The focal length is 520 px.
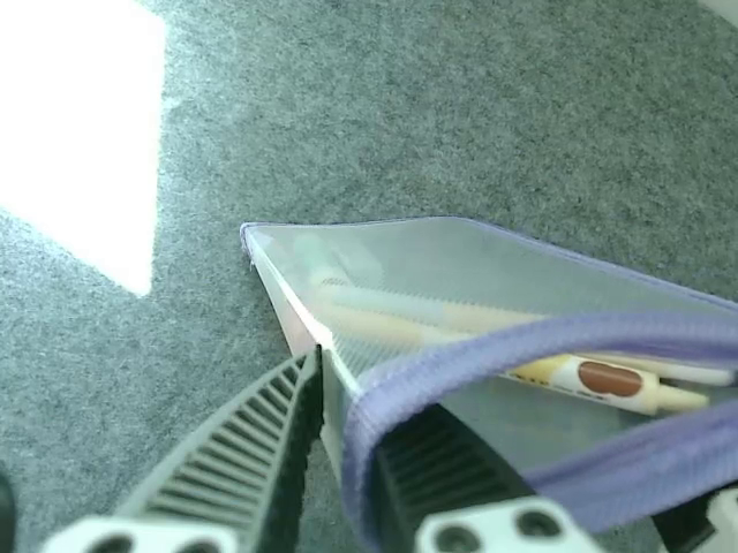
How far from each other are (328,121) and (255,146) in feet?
0.15

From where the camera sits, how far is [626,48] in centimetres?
37.6

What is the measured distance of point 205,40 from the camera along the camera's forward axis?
12.22 inches

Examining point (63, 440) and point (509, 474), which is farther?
point (63, 440)

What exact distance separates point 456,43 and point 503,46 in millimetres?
34

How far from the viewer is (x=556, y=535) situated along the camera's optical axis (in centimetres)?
7.2

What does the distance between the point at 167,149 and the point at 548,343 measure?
0.25 meters

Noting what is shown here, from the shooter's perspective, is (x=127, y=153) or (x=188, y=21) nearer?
(x=127, y=153)

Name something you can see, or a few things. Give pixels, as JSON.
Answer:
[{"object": "pens", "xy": [589, 378]}, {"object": "pouch", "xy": [462, 278]}]

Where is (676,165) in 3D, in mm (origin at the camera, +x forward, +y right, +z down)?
(362, 214, -77)

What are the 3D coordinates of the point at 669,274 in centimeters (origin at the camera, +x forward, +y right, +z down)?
(34.1, 19.7, -0.2)

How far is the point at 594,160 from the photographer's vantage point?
34.9 cm

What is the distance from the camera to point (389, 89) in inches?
12.90

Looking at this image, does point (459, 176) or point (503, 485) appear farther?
point (459, 176)

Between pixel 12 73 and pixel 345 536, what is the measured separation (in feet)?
1.00

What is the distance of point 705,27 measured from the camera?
1.303 ft

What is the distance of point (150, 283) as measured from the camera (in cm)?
27.3

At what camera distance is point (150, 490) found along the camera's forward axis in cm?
8.3
